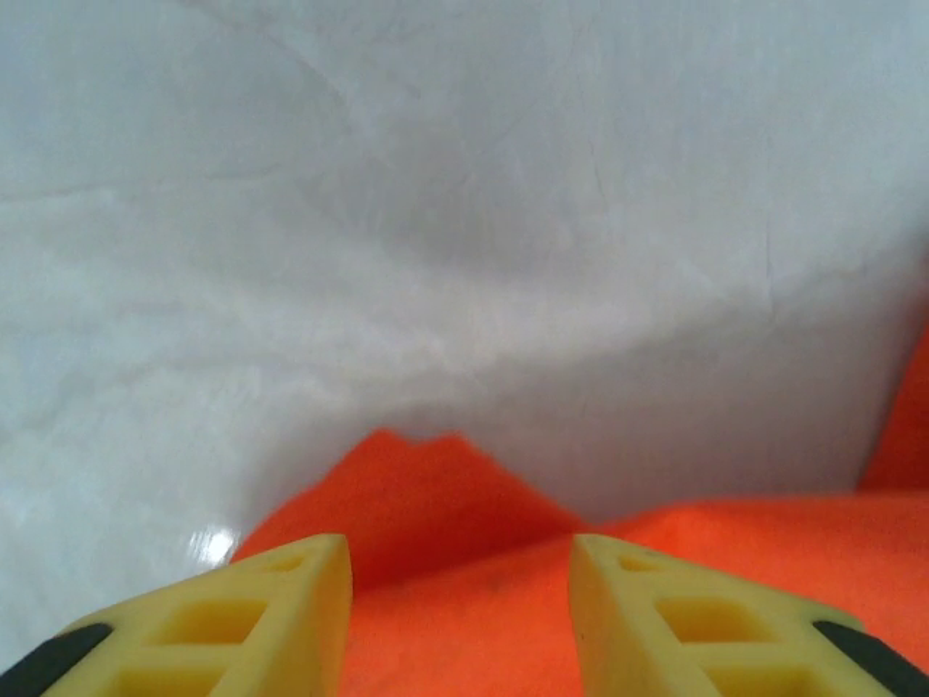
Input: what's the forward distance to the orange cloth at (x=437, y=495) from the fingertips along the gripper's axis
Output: 45 millimeters
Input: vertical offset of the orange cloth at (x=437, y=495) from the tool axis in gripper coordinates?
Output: down: 24 millimeters
